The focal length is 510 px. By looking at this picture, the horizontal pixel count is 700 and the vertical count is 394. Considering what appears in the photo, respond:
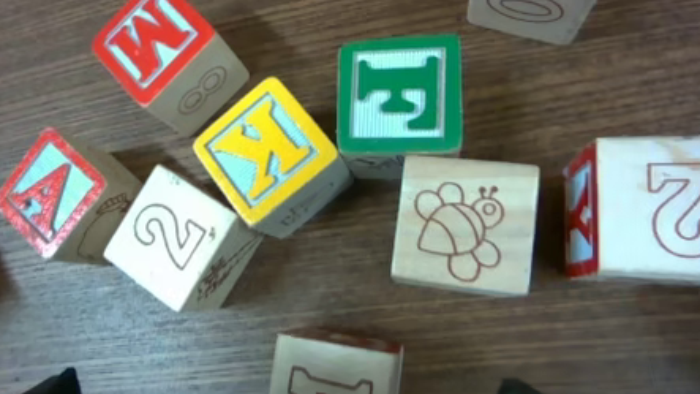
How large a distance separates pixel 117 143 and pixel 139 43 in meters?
0.045

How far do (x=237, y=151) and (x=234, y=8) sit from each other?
71mm

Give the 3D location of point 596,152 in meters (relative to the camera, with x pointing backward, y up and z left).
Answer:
(-0.123, 0.010, -0.055)

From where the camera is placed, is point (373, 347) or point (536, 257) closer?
point (373, 347)

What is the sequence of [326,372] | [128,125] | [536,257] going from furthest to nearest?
[128,125]
[536,257]
[326,372]

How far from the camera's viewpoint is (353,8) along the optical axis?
0.566 feet

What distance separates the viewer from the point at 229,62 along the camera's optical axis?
0.157 meters

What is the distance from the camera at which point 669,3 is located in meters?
0.158

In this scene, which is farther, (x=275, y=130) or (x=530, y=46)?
(x=530, y=46)

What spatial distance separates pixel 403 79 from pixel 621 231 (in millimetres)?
60

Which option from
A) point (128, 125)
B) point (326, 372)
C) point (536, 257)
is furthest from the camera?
point (128, 125)

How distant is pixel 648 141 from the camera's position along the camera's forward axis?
122 millimetres

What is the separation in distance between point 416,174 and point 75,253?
104mm

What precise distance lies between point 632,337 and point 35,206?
6.70 inches

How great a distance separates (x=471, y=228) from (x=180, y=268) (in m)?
0.074

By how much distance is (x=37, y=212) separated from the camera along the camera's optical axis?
14.2 cm

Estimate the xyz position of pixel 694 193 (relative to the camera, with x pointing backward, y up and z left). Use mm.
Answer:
(-118, 1, -72)

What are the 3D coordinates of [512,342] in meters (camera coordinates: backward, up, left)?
(-0.146, -0.040, -0.044)

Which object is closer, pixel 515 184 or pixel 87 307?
pixel 515 184

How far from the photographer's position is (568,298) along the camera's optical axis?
5.76 inches

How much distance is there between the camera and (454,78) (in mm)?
130

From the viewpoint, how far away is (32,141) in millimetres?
183

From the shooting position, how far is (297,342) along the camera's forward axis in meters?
0.124
